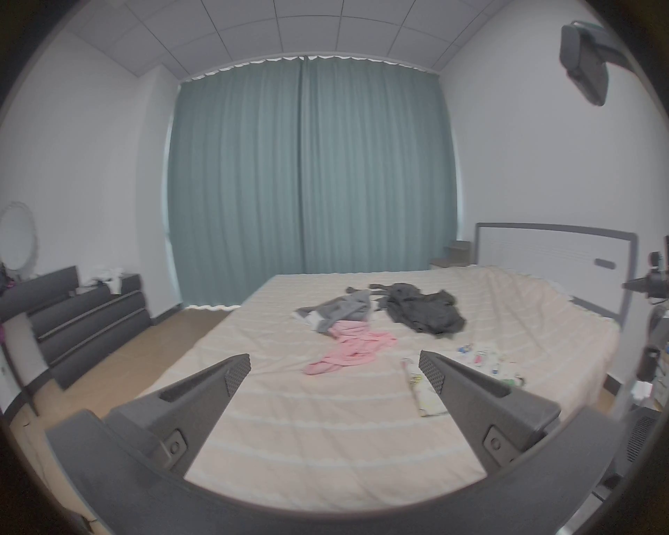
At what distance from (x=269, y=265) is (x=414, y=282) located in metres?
1.34

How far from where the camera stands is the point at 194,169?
1.48 meters

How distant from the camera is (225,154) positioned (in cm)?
148.6

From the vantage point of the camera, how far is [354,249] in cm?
179.9

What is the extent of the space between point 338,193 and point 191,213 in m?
1.58

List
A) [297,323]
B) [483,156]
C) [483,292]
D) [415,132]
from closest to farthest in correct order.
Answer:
[297,323]
[483,292]
[483,156]
[415,132]

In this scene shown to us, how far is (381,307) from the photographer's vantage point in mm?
817

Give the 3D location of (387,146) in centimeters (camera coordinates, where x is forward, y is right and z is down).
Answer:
(160.0, 55.5, -124.4)

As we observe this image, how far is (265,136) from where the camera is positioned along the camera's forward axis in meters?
1.49

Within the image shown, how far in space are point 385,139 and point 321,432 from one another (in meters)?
2.17

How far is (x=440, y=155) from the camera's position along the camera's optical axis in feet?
5.41

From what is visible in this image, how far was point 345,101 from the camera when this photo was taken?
4.807ft

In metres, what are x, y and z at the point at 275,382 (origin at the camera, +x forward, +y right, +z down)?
(0.396, -0.148, 0.293)

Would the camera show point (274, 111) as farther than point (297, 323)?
Yes

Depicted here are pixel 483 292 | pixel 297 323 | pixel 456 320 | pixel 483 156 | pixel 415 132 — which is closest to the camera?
pixel 456 320

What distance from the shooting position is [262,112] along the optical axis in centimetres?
142.0

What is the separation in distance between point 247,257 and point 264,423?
5.510 feet

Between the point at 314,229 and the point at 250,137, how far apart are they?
1.18 meters

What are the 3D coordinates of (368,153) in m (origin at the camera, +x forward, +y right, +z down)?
(1.606, 0.341, -1.140)

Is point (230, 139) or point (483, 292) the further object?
point (230, 139)

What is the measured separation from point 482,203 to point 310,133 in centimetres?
182.4

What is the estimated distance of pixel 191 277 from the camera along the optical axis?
5.608 feet

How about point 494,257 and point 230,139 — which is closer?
point 494,257
